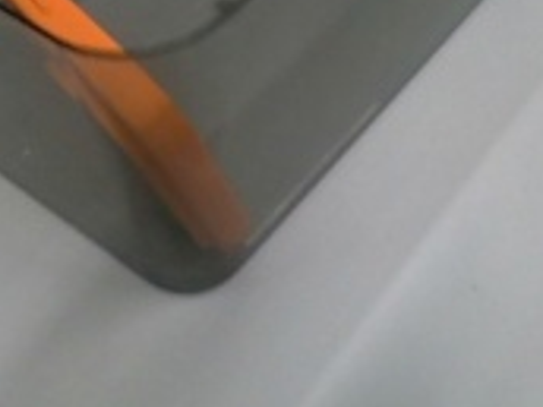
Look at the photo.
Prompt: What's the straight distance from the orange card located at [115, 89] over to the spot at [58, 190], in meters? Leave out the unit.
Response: 0.084

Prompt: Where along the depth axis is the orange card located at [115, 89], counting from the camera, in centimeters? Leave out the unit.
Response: 14.0

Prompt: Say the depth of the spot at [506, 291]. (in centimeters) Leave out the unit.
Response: 21.2

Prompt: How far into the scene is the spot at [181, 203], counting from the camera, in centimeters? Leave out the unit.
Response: 17.9

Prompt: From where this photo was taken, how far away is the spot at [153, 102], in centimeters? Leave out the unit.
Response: 14.4

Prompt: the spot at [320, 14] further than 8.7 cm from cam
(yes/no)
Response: Yes

